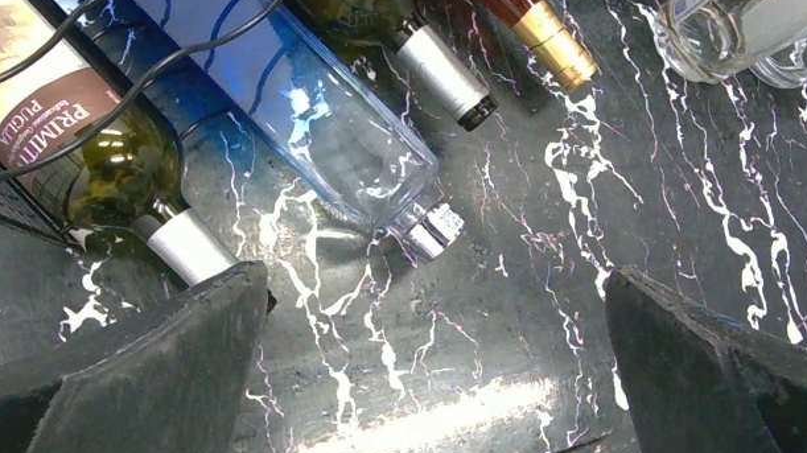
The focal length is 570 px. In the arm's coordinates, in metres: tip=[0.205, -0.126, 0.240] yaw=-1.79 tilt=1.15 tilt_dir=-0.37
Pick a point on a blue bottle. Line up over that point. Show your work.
Blue bottle: at (318, 115)
Going straight down, the gripper lands at: (323, 322)
Offset right in the picture ≈ -0.018 m
Offset up in the picture ≈ 0.104 m
Picture right, in the arm's axes = (cos(yaw), sin(yaw)) = (cos(-1.79), sin(-1.79)) = (-0.217, -0.976)
Picture up, in the arm's axes = (-sin(yaw), cos(yaw)) = (0.976, -0.217)
Move = offset right × picture right + offset up × picture up = -0.018 × (-0.217, -0.976) + 0.104 × (0.976, -0.217) = (0.105, -0.005) m
New position = tip + move = (0.205, -0.126) + (0.105, -0.005) = (0.310, -0.131) m
Length of the move = √(0.105² + (-0.005)²) = 0.105 m
Lined up to begin with (within 0.02 m)? 0.105 ≥ 0.02, so no
